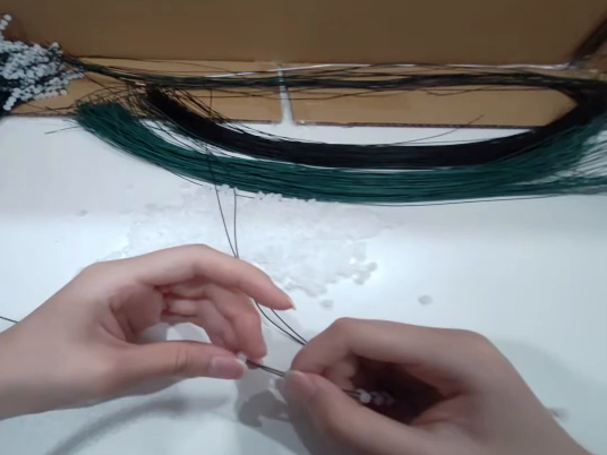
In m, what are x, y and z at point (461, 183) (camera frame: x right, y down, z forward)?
(0.115, -0.043, 0.317)

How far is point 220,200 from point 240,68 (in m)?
0.289

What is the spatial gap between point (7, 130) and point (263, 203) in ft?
0.863

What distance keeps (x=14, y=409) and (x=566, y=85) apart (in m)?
0.595

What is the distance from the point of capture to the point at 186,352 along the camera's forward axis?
136mm

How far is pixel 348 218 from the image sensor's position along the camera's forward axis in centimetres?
26.8

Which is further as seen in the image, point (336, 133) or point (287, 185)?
point (336, 133)

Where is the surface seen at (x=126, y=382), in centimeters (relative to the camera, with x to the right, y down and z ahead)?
(-6.3, 7.4, 11.3)

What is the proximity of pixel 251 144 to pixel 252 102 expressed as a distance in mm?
91

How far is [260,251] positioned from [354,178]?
0.118m

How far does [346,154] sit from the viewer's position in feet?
1.097

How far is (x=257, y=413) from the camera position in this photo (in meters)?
0.159

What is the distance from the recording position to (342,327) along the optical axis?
143 mm

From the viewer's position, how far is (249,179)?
0.911ft

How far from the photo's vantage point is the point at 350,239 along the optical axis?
0.830 feet

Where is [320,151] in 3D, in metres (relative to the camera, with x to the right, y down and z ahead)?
(0.011, -0.088, 0.331)

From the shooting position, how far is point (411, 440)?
120 millimetres

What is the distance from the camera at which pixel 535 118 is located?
16.77 inches

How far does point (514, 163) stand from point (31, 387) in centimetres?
37.6
